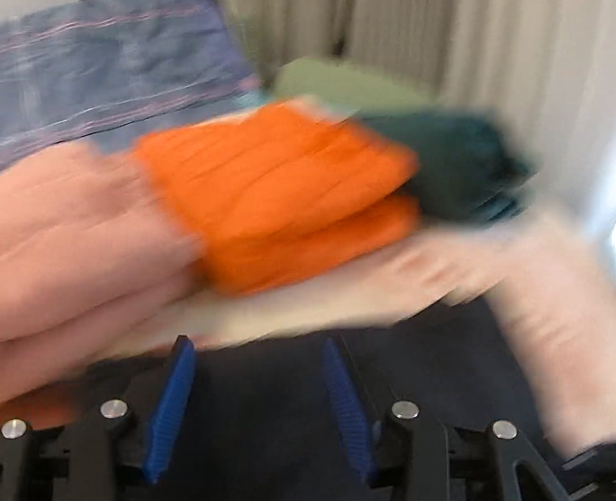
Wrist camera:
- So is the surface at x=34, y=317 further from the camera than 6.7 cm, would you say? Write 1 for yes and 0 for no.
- 1
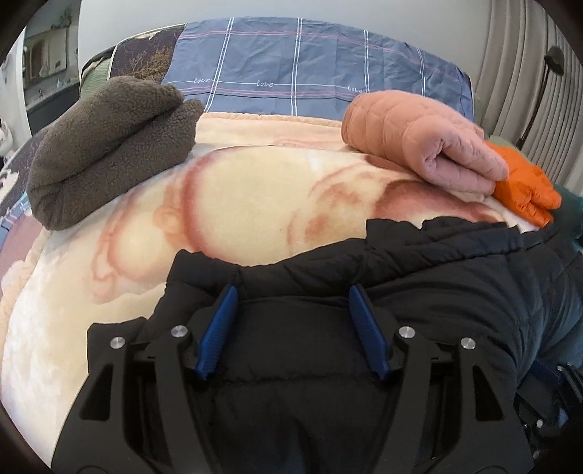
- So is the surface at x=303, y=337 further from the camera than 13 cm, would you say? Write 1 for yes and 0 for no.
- 0
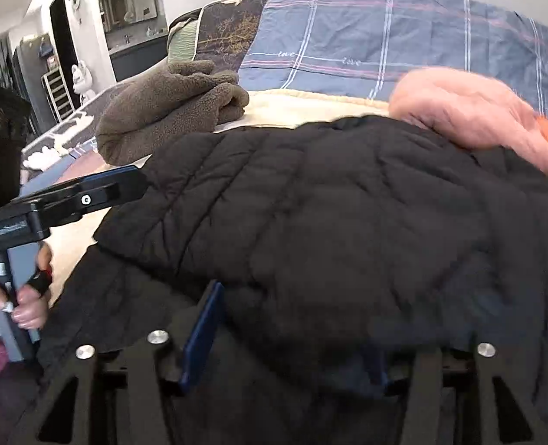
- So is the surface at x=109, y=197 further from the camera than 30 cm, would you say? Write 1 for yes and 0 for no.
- 0
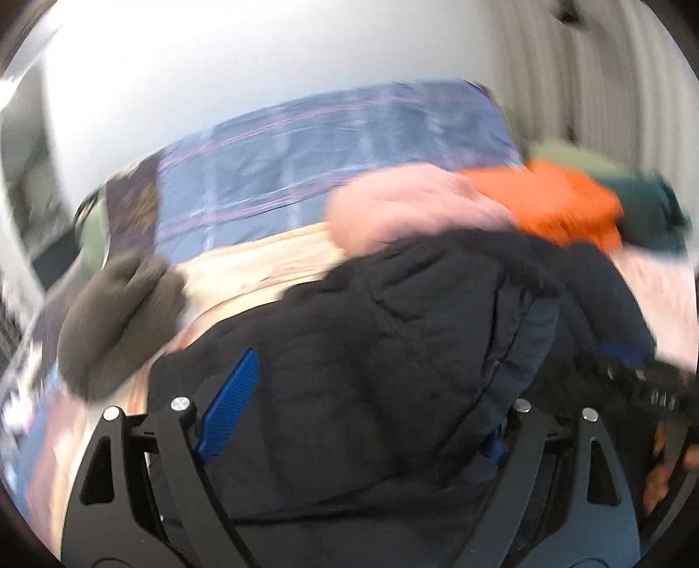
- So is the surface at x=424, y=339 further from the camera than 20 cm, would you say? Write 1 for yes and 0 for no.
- 0
